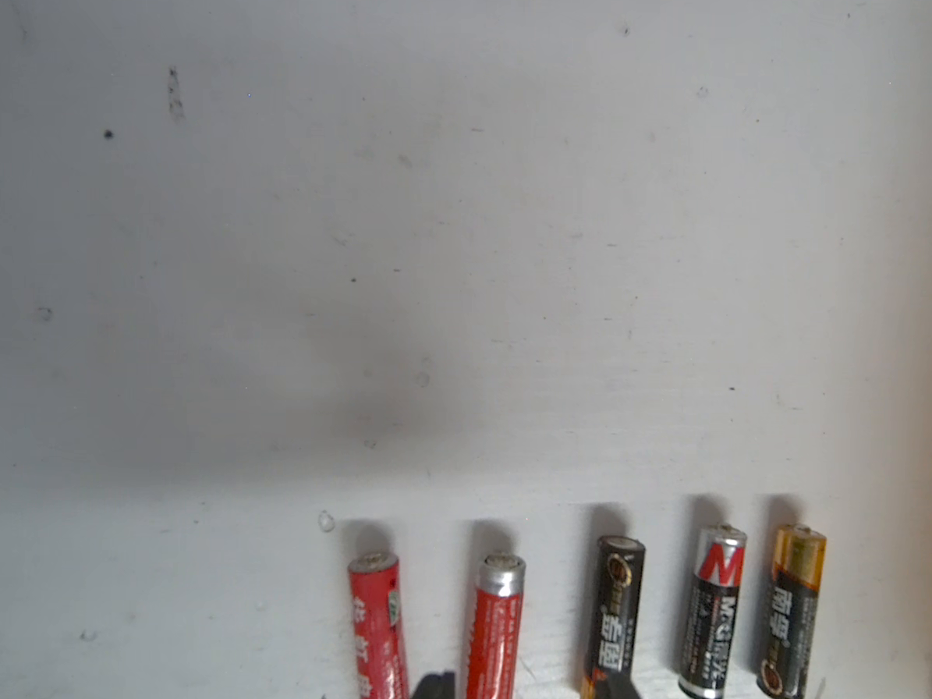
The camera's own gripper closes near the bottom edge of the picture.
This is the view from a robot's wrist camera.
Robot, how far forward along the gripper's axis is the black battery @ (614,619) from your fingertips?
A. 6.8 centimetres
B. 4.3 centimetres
B.

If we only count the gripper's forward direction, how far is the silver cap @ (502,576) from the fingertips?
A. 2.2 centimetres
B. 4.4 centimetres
B.

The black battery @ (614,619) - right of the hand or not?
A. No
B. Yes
B.

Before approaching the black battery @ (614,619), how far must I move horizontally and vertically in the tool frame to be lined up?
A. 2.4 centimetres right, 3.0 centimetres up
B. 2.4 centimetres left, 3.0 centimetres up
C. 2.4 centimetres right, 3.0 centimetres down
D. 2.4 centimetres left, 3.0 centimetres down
C.

